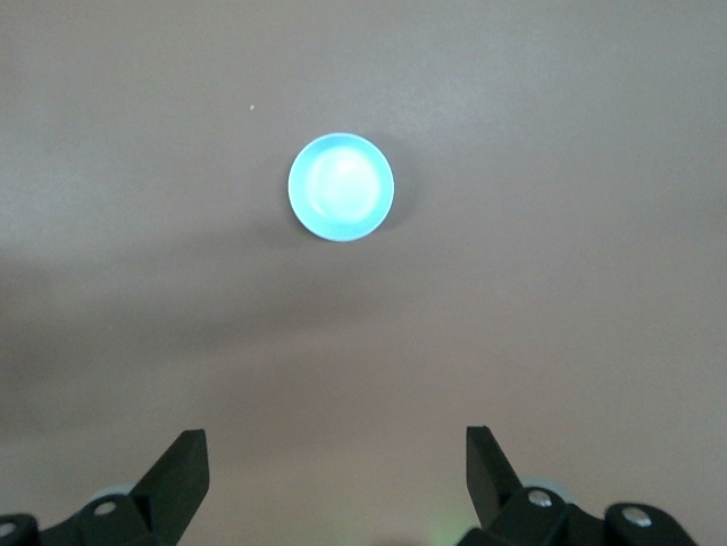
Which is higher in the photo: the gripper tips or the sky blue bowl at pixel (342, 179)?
the sky blue bowl at pixel (342, 179)

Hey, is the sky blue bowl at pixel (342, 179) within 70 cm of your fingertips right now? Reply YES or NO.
YES

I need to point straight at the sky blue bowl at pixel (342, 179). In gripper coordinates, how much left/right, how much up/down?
left by 1.4 cm; up by 13.1 cm

